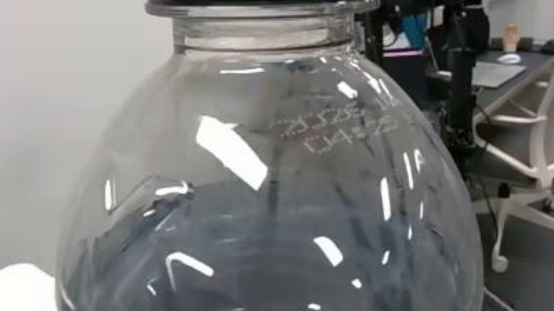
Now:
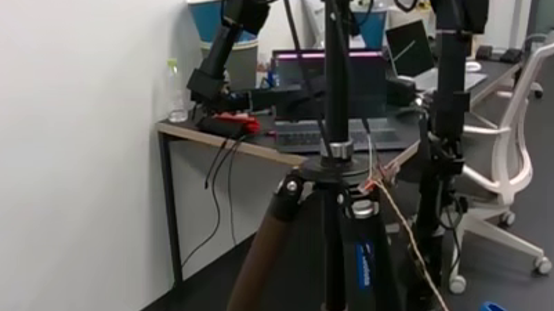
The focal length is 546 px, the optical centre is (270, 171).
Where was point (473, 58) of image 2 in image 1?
[513, 51]
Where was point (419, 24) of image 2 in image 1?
hidden
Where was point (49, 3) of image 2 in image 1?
[129, 21]
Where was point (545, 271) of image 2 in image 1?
out of view
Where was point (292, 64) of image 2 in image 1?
hidden
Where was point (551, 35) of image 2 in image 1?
out of view
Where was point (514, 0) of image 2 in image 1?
out of view
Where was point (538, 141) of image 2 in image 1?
out of view
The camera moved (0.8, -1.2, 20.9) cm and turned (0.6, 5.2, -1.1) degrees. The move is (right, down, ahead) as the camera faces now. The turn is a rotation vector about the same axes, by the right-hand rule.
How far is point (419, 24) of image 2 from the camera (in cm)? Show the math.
Same point in image 1: hidden, so can't triangulate
Depth ~ 222.9 cm
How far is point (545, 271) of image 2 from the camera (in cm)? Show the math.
Same point in image 1: out of view, so can't triangulate
Depth ~ 215.2 cm
